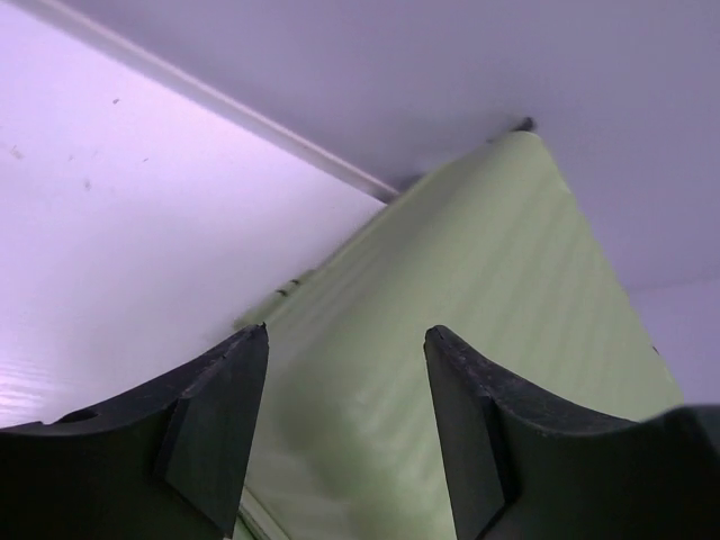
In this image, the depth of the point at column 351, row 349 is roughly 22.1 cm.
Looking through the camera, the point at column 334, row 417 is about 20.0 cm away.
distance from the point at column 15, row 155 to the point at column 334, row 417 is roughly 33.9 cm
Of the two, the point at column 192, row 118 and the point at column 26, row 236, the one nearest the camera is the point at column 26, row 236.
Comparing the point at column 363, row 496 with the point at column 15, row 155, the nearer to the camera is the point at column 363, row 496.
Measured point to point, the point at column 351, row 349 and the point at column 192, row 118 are 35.2 cm apart.
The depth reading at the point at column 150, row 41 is 39.7 cm.
